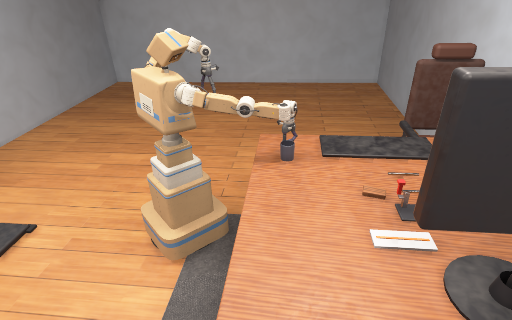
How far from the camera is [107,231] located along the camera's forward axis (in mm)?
2372

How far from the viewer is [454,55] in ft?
6.83

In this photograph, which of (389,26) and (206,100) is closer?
(206,100)

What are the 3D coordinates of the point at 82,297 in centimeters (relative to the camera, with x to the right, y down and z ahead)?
(-103.1, 81.7, 187.0)

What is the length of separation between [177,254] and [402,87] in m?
3.75

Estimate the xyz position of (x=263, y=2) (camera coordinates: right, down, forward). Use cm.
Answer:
(12.4, -260.2, 519.9)

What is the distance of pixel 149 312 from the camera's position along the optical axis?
1772mm

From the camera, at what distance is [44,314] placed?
177.8 centimetres

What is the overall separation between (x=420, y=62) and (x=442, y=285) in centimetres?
164.6

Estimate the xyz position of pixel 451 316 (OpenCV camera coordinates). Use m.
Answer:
(0.568, 0.455, 0.914)

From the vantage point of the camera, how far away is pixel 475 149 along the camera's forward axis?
70.9cm

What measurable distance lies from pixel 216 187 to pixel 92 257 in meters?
1.11

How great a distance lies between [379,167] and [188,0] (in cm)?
490.0

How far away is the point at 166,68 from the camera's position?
1.79 meters

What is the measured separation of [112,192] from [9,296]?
1.09m

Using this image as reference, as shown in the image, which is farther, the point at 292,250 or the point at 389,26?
the point at 389,26

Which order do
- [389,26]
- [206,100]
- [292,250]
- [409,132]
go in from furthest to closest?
[389,26], [409,132], [206,100], [292,250]

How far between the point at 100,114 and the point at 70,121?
0.40 metres

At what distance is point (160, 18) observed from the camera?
5499 millimetres

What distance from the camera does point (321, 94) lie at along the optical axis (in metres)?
5.13

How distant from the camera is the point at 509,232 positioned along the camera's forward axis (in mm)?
808

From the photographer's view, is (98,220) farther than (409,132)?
Yes

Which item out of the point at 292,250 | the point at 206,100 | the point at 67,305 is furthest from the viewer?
the point at 67,305
